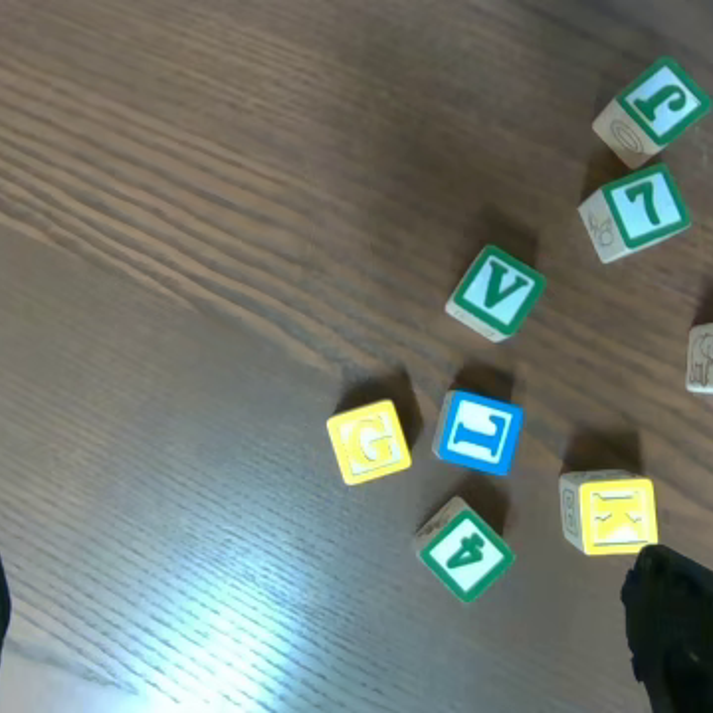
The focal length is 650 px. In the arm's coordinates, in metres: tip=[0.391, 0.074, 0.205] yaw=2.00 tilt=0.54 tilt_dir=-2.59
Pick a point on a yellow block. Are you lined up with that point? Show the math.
Yellow block: pixel (365, 428)
Spot straight below the gripper: (336, 468)
Offset right in the image ≈ 0.012 m
Offset up in the image ≈ 0.017 m
Image right, in the arm's axes = (cos(yaw), sin(yaw)) = (cos(2.00), sin(2.00)) = (-0.416, 0.909)
Image up, in the arm's axes = (-sin(yaw), cos(yaw)) = (-0.909, -0.416)
Move = offset right · image right + offset up · image up = 0.012 · (-0.416, 0.909) + 0.017 · (-0.909, -0.416) = (-0.020, 0.004) m
Target = tip + move = (0.391, 0.074) + (-0.020, 0.004) = (0.371, 0.078) m
Length of the move = √((-0.020)² + 0.004²) = 0.02040 m
Lined up (within 0.02 m)? 0.02040 ≥ 0.02, so no
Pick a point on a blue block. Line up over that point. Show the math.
Blue block: pixel (478, 428)
Spot straight below the gripper: (336, 468)
Offset right in the image ≈ 0.060 m
Offset up in the image ≈ 0.018 m
Image right, in the arm's axes = (cos(yaw), sin(yaw)) = (cos(2.00), sin(2.00)) = (-0.416, 0.909)
Image up, in the arm's axes = (-sin(yaw), cos(yaw)) = (-0.909, -0.416)
Move = offset right · image right + offset up · image up = 0.060 · (-0.416, 0.909) + 0.018 · (-0.909, -0.416) = (-0.041, 0.047) m
Target = tip + move = (0.391, 0.074) + (-0.041, 0.047) = (0.350, 0.121) m
Length of the move = √((-0.041)² + 0.047²) = 0.062 m
Lined up before the move (within 0.02 m)? 0.062 ≥ 0.02, so no
